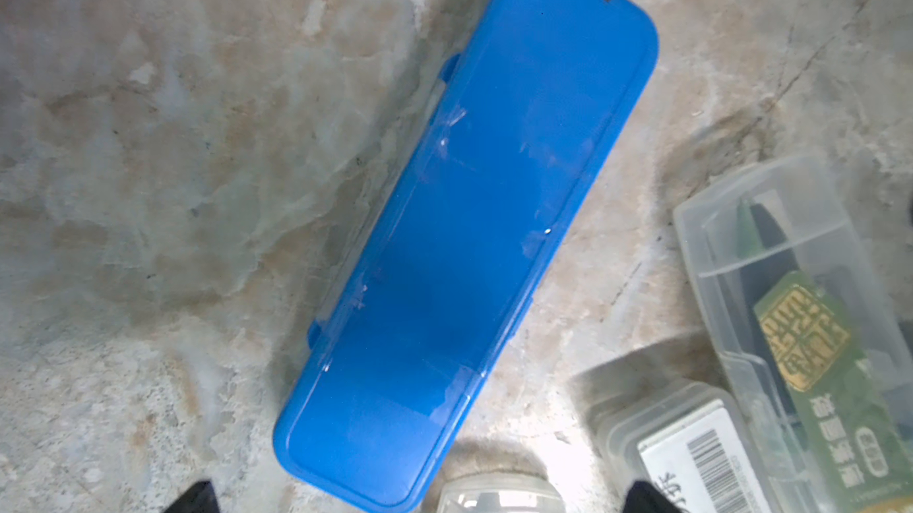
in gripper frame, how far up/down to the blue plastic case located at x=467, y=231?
Up by 30 mm.
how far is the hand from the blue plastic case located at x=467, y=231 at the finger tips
69 mm.
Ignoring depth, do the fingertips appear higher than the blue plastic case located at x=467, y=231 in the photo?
No.
